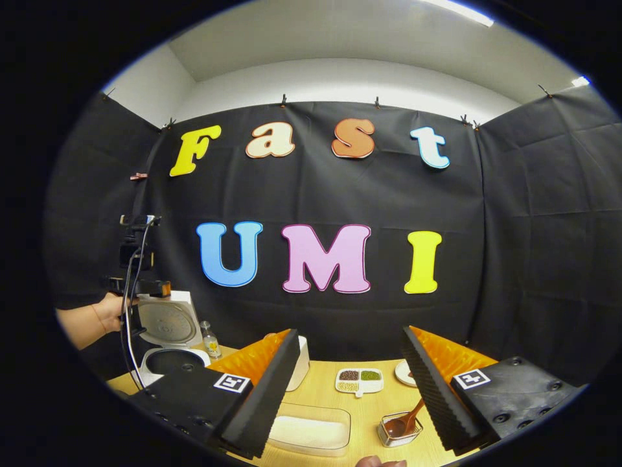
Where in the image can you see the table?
(361, 408)

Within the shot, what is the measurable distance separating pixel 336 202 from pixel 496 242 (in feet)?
2.664

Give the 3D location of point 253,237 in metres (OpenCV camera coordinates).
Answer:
(-0.250, 0.019, 0.878)

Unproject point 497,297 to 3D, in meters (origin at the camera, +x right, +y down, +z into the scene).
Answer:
(0.852, 0.344, 0.636)

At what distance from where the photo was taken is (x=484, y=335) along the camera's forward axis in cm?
63.8

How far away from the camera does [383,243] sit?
2.675 ft

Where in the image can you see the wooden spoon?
(408,418)

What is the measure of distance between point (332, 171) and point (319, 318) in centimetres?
71.5

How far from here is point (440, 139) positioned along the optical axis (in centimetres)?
83.2

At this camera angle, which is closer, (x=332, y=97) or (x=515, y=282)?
(x=515, y=282)

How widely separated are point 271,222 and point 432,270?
29.19 inches

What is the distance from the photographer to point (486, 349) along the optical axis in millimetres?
589

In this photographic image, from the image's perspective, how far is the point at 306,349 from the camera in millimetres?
634

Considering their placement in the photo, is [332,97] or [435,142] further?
[332,97]

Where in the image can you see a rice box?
(310, 432)

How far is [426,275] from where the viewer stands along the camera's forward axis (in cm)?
78.4

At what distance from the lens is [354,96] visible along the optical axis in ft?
3.129

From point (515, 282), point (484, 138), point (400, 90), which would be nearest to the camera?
point (515, 282)

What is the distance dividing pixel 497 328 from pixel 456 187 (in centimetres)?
82.5

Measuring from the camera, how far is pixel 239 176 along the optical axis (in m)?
0.912
